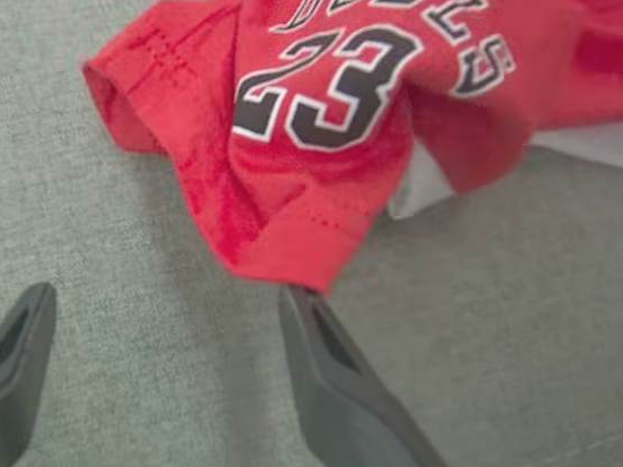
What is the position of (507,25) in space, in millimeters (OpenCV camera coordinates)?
(42, -46, 141)

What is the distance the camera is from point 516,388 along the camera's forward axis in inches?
5.87

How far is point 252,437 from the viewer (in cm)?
12.6

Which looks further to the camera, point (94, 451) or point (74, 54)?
point (74, 54)

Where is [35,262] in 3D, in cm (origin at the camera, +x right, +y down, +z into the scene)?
(-7.0, 0.7, 13.0)

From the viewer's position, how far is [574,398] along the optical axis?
15.2cm

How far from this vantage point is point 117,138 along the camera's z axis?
0.15m

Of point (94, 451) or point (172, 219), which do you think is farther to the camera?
point (172, 219)

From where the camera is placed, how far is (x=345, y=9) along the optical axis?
139 mm

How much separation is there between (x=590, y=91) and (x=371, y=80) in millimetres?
94

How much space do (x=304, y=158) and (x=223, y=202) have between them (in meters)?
0.02

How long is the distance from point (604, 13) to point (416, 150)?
0.275 ft

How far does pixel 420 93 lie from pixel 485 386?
73mm

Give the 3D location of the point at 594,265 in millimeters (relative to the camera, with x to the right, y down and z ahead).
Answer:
(76, 9, 173)

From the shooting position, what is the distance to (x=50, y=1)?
18.8 cm

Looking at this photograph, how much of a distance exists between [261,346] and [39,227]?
6.7 cm

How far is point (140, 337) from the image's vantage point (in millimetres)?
129

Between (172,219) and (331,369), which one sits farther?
(172,219)

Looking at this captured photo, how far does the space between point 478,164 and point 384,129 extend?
0.107 feet

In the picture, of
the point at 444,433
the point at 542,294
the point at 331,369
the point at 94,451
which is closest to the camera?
the point at 331,369

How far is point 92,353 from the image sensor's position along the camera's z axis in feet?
0.41

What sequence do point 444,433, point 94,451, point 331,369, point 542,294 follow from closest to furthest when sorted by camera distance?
point 331,369, point 94,451, point 444,433, point 542,294

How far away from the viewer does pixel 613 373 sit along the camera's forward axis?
0.518ft
